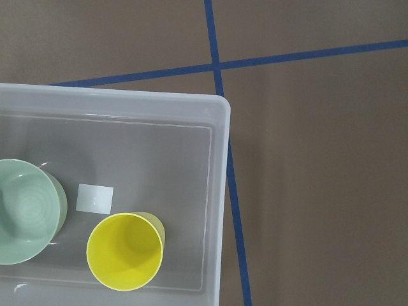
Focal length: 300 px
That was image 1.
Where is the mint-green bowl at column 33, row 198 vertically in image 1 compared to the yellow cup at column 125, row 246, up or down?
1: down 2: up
2
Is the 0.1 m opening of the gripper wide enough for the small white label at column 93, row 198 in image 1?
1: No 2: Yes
2
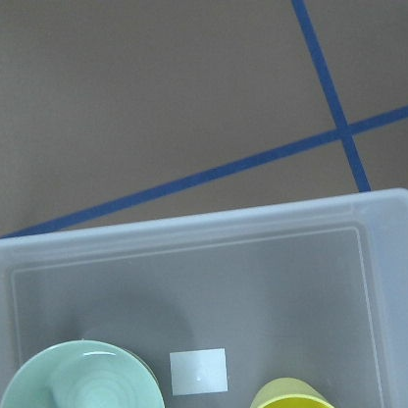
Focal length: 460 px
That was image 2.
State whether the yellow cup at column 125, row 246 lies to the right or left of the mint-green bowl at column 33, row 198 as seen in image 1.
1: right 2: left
1
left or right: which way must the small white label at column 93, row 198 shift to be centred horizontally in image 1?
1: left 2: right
2
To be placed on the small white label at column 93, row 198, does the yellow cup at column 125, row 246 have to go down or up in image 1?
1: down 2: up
2
